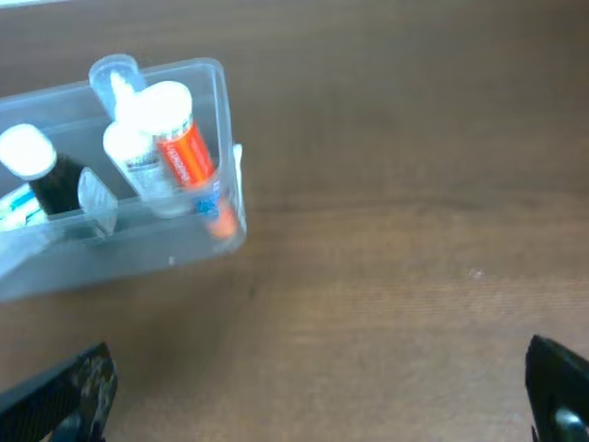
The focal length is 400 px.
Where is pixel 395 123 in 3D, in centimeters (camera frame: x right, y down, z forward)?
(10.2, -9.8, 39.7)

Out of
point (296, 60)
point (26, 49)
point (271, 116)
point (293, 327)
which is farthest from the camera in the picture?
point (26, 49)

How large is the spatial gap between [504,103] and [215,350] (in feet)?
1.179

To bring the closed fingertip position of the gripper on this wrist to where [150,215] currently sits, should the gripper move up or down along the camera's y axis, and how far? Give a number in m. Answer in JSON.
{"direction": "up", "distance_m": 0.038}

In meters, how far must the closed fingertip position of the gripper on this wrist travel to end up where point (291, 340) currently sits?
0.212

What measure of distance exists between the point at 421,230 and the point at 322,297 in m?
0.102

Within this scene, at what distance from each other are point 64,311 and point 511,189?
39.5 centimetres

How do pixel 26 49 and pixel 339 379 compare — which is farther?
pixel 26 49

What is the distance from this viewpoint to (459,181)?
354mm

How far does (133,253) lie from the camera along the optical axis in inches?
12.24

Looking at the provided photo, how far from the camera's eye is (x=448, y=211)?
339 millimetres

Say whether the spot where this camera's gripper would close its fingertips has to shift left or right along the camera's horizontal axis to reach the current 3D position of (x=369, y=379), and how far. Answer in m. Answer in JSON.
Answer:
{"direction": "right", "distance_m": 0.051}

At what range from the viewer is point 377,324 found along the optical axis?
0.298 meters

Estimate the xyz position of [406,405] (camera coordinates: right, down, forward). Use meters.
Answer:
(0.076, 0.125, 0.267)

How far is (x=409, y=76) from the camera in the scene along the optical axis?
0.429 metres

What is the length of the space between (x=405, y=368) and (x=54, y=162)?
11.48 inches

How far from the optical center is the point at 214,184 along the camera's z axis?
0.258m

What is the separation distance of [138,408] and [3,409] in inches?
10.02

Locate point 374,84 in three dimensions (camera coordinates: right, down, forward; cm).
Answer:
(8.8, -14.9, 43.0)

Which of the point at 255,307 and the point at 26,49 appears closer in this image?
the point at 255,307

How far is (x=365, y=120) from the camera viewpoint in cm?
40.4

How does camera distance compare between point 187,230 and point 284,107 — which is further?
point 284,107

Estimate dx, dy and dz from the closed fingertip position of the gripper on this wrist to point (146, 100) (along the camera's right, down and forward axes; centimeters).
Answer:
(-9.1, -10.8, 14.7)

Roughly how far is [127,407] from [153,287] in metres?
0.091

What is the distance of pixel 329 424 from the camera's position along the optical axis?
268 millimetres

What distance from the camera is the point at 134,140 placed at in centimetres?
27.9

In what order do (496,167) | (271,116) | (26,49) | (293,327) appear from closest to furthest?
(293,327) < (496,167) < (271,116) < (26,49)
